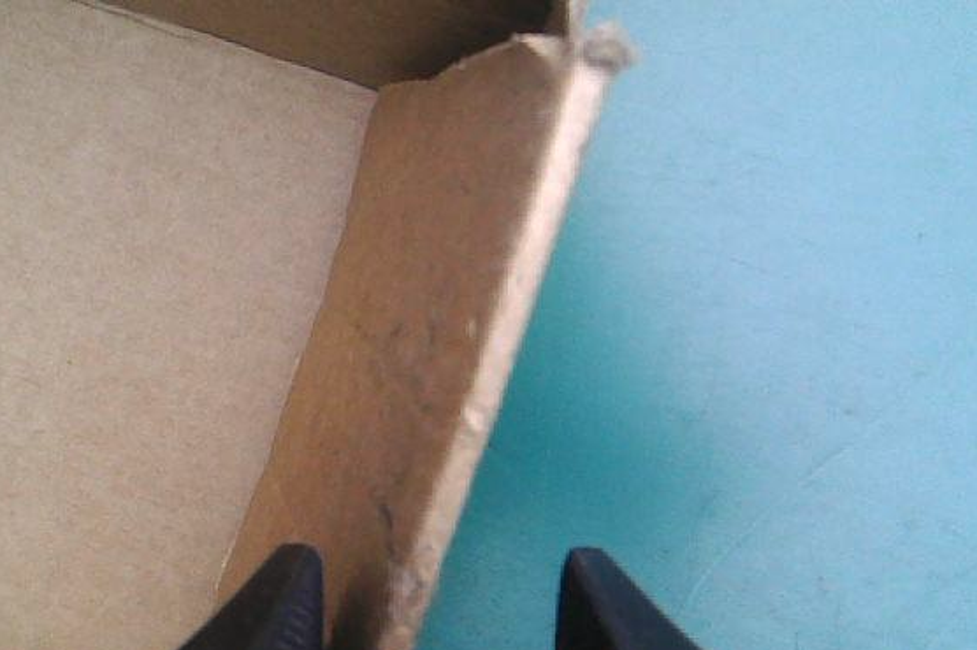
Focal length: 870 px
- the box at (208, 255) left-right relation to gripper: left
- the box depth along approach from the fingertips (m): 0.096
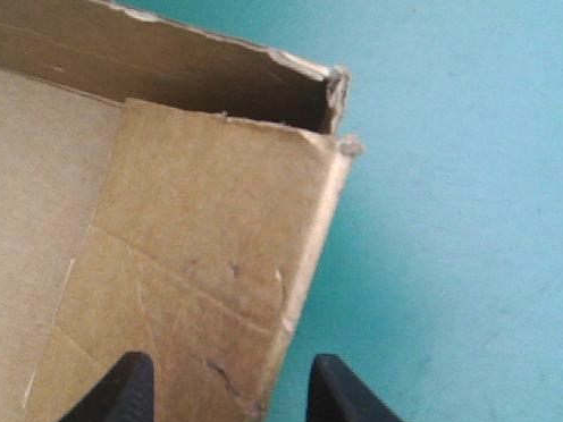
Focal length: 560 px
- the box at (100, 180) left-right relation to gripper: left
- the box depth along approach from the fingertips (m): 0.128
